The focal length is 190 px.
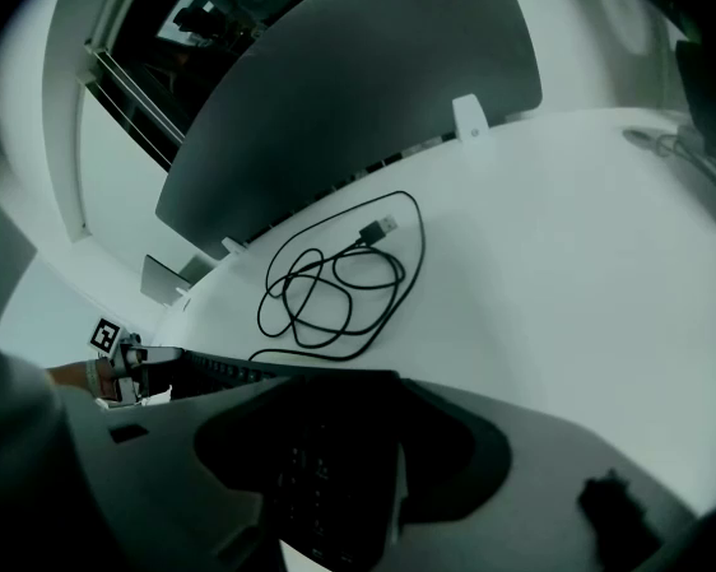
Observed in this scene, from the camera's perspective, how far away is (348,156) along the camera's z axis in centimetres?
25.9

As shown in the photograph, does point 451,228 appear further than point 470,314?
Yes

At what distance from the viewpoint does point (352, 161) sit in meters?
0.266

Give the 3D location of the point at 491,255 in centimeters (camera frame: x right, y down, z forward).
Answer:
(9.5, -2.2, 12.1)

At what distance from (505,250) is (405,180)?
0.535 feet

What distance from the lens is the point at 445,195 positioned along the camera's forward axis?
0.176 m

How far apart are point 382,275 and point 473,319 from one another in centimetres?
8.0

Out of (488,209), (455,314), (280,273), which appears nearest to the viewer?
(455,314)

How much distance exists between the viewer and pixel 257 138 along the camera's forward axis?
0.759ft

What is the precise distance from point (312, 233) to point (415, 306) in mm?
206

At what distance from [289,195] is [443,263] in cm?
30.7

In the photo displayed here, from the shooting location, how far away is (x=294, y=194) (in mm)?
324

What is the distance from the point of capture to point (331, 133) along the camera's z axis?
22.8 cm

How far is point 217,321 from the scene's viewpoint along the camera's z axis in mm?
319

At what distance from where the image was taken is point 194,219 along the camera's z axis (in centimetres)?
37.7

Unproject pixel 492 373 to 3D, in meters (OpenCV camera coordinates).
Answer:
(0.072, 0.047, 0.087)

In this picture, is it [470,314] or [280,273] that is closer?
[470,314]

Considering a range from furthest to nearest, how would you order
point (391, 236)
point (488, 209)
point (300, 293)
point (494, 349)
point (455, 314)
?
point (300, 293) → point (391, 236) → point (488, 209) → point (455, 314) → point (494, 349)

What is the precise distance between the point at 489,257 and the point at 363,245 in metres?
0.112

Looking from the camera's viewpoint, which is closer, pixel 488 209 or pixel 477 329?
pixel 477 329

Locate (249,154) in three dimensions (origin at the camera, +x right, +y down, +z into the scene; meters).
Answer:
(-0.179, -0.216, 0.254)

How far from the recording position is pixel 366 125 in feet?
0.710

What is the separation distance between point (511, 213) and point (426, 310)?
10.8 centimetres
